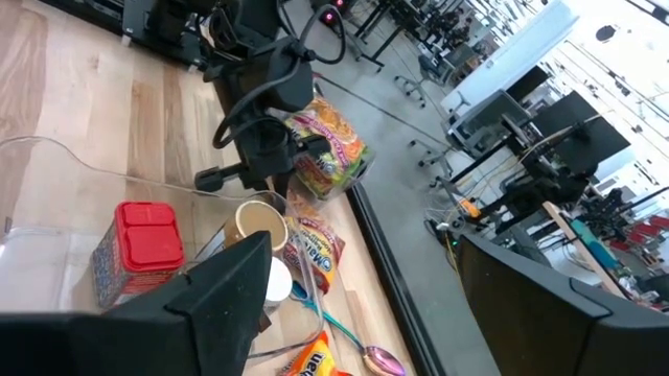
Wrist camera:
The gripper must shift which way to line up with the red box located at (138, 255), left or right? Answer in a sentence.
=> Horizontally, the red box located at (138, 255) is offset from the gripper to the left.
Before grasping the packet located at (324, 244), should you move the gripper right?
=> no
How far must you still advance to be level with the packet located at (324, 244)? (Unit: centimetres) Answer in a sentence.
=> To be level with the packet located at (324, 244), the gripper must still advance 33.6 centimeters.
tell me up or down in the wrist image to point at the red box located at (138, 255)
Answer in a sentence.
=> Judging by the wrist camera, the tool tip reaches alignment with the red box located at (138, 255) by moving down.
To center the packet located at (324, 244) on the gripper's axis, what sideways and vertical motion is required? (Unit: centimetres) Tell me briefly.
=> You'd move 2.6 centimeters to the left and 19.1 centimeters down.
